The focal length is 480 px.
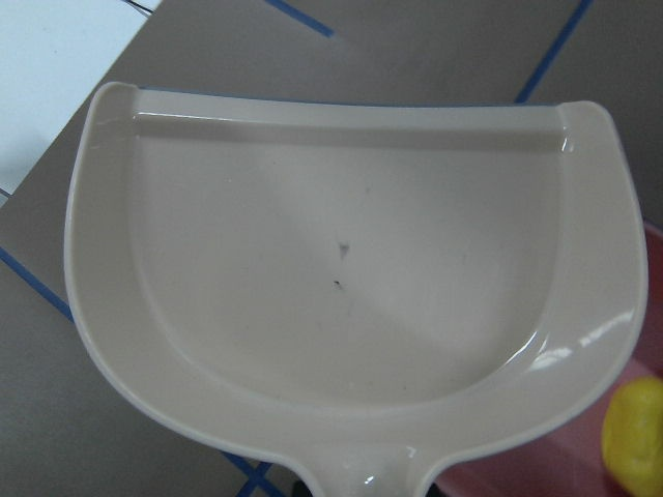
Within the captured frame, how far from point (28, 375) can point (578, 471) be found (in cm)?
53.1

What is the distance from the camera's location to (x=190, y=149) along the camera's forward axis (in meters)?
0.23

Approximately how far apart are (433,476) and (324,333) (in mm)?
80

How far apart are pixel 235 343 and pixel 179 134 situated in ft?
0.35

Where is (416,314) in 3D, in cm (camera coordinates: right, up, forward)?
(3.9, -2.9, 22.0)

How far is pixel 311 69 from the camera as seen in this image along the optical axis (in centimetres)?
49.4

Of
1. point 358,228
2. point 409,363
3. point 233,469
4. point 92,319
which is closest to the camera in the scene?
point 92,319

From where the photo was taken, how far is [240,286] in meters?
0.22

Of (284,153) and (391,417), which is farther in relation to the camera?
(284,153)

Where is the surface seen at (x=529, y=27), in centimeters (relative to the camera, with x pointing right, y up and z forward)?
(19.3, 21.8, 46.8)

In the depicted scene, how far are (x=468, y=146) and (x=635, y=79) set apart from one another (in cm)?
32.5

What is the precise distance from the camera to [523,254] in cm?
23.0

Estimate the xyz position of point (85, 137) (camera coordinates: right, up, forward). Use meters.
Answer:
(-0.109, 0.051, 0.214)

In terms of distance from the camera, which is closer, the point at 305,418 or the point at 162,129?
the point at 305,418

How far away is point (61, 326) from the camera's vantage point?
1.638 ft

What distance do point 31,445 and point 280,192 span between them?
0.44 meters

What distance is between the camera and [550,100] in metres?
0.46

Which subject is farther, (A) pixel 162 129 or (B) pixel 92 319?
(A) pixel 162 129

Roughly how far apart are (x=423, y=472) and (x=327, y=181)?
137 mm

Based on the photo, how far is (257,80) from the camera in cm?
50.2

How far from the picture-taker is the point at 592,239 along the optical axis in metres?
0.22

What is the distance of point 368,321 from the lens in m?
0.22

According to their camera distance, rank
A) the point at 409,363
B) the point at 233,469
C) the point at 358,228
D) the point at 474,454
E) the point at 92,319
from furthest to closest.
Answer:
the point at 233,469 > the point at 358,228 > the point at 409,363 > the point at 92,319 > the point at 474,454
